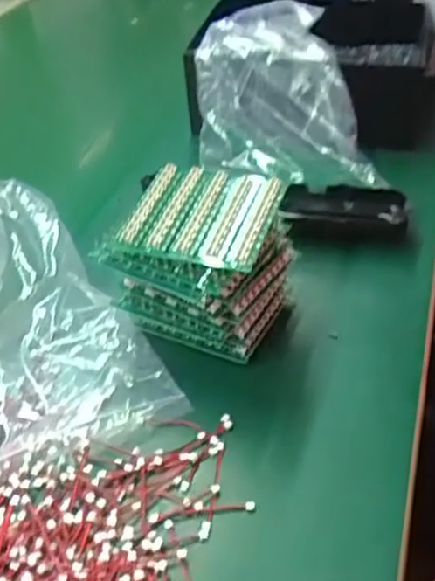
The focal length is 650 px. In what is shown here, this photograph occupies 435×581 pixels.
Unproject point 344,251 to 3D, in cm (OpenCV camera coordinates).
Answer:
(10.3, -3.2, 52.7)

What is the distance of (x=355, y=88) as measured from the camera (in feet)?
2.443

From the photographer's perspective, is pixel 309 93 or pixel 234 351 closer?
pixel 234 351

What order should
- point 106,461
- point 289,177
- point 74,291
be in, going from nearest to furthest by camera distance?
point 106,461 → point 74,291 → point 289,177

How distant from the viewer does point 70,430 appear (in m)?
0.405

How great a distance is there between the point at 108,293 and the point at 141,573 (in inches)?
8.46

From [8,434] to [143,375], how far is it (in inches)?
3.60

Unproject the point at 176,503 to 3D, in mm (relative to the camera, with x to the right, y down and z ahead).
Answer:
(-23, 121, 368)

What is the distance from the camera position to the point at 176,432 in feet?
1.331

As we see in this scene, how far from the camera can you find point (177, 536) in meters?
0.353

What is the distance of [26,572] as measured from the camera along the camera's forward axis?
13.10 inches

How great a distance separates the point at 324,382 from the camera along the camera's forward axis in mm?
446

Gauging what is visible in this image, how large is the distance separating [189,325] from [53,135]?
3.562 feet

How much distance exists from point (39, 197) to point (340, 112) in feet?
0.914

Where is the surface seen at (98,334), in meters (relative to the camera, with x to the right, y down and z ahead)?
(-0.084, 0.031, 0.467)

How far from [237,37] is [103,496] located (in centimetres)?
46.2

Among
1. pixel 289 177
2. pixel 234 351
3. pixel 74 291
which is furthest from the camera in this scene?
pixel 289 177

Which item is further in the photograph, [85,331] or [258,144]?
[258,144]

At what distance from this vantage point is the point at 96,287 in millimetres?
500

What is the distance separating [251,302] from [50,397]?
14.5cm

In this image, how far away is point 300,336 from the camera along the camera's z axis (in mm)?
468

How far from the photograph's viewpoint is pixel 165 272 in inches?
15.68

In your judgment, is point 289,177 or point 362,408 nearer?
point 362,408
